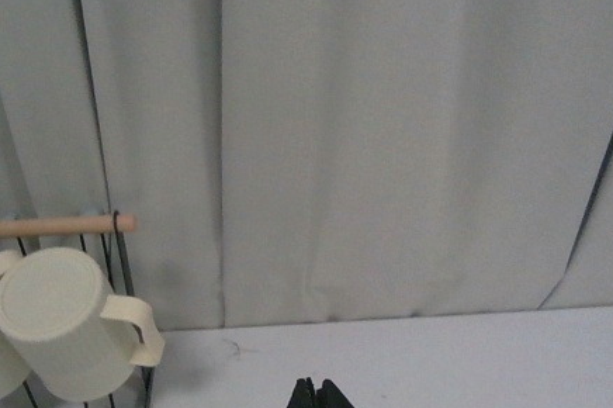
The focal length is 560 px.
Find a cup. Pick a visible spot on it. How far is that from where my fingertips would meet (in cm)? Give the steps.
Where the fingertips would meet: pixel (290, 390), depth ~ 10.0 cm
Cup: pixel (82, 335), depth ~ 36.3 cm
Forward = object depth - fingertip depth = 36.3 - 10.0 = 26.3 cm
Right of the fingertips ~ -11.5 cm
Down from the fingertips ~ 2.4 cm
Straight-line distance = sqrt(forward**2 + right**2 + down**2) = sqrt(26.3**2 + (-11.5)**2 + 2.4**2) = 28.8 cm
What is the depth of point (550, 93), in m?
0.435
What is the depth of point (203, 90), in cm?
42.8
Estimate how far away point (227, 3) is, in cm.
38.7
